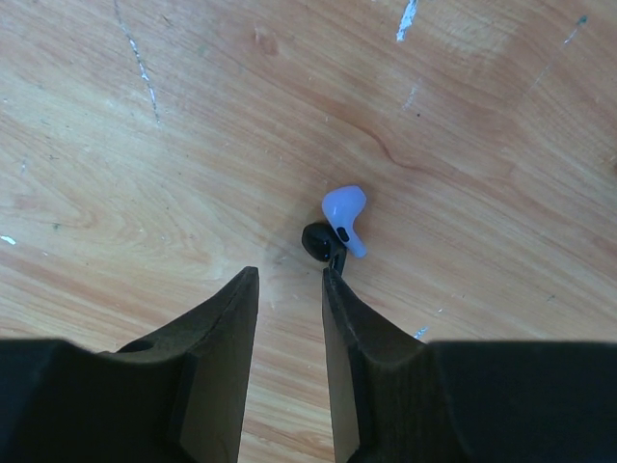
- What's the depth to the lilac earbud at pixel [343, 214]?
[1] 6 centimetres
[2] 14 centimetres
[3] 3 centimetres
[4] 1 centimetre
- 2
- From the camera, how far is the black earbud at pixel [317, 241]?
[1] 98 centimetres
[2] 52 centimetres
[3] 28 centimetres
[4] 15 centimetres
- 4
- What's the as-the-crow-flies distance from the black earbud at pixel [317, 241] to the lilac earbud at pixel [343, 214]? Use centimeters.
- 2 centimetres
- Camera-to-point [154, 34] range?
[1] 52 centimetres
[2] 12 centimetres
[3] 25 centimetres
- 2
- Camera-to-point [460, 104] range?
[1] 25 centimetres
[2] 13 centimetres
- 2
